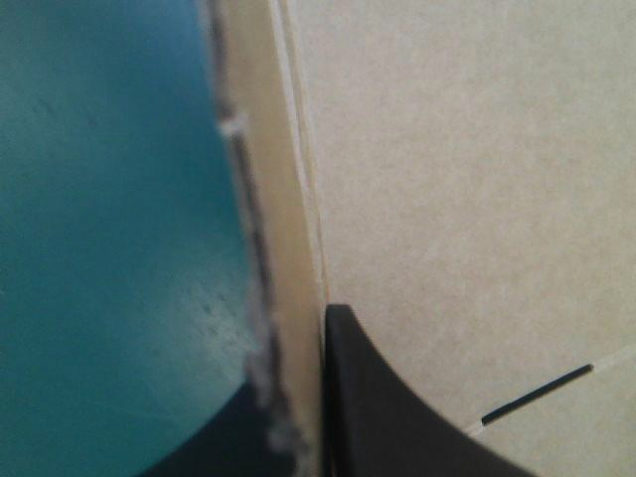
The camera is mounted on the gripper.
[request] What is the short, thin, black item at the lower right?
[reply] A dark slit or strip.
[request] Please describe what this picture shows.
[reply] The picture is a blurry close-up of a beige, cardboard-like surface with a pale edge running down the middle, a teal-blue area on the left, and dark shapes at the bottom.
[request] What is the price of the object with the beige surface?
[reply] The price of that object cannot be determined from the photo.
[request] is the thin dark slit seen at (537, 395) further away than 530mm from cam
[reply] no
